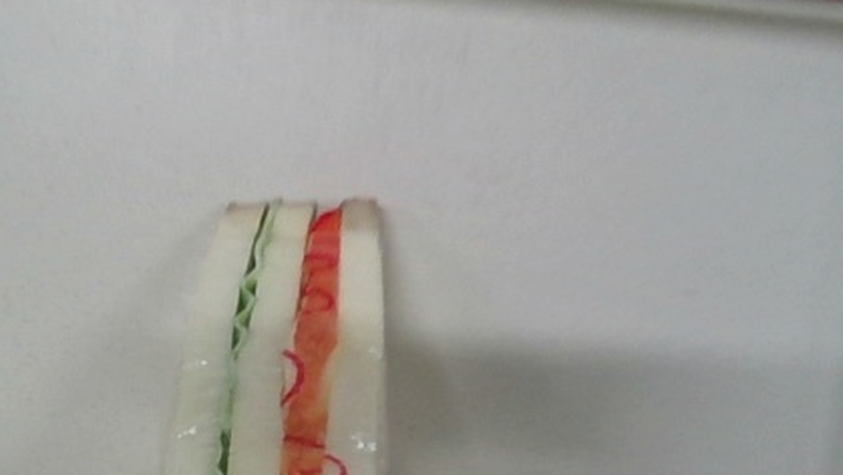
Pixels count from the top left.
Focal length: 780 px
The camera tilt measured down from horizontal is 85°.
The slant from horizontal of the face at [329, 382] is 37°.
